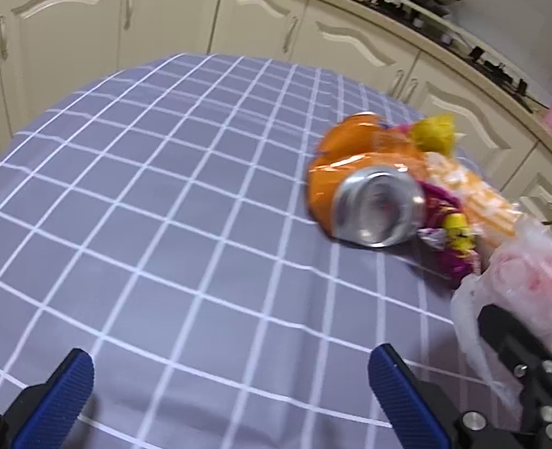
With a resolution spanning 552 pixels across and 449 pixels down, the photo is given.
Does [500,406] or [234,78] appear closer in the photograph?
[500,406]

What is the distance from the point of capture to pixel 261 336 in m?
0.154

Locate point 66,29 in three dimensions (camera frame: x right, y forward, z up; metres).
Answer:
(-0.604, 0.751, 0.623)

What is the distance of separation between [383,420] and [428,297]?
0.096m

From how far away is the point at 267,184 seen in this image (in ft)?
0.765

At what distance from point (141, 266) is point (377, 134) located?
0.186 meters

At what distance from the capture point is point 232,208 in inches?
8.13

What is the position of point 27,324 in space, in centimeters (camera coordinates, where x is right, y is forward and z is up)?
(-11.2, 11.7, -4.4)

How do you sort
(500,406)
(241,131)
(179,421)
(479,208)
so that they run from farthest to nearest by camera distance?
1. (241,131)
2. (479,208)
3. (500,406)
4. (179,421)

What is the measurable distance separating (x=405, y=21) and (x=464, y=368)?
3.461ft

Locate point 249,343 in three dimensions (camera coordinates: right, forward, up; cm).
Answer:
(-1.2, 14.9, -5.5)

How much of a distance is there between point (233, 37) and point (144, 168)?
1.195 meters

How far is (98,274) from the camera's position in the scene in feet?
0.485

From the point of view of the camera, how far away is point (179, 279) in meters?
0.162

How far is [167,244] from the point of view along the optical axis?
0.569 feet

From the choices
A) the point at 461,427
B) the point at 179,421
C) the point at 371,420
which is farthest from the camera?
the point at 371,420

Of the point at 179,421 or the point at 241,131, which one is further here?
the point at 241,131

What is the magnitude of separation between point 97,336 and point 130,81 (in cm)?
26.1

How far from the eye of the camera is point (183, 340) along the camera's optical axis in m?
0.140

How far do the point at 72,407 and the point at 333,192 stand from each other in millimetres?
179

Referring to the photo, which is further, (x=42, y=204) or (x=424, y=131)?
(x=424, y=131)

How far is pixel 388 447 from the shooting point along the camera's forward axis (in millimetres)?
130

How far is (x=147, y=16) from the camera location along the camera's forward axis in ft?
3.106
